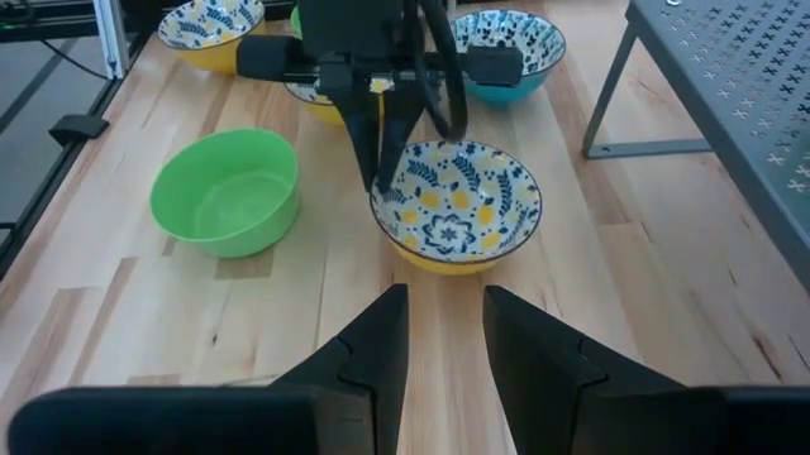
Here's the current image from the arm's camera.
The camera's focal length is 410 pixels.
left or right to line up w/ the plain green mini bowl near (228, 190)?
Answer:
left
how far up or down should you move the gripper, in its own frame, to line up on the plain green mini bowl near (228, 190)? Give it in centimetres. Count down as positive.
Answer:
4.1
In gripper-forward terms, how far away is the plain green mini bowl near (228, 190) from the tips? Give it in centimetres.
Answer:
27.1
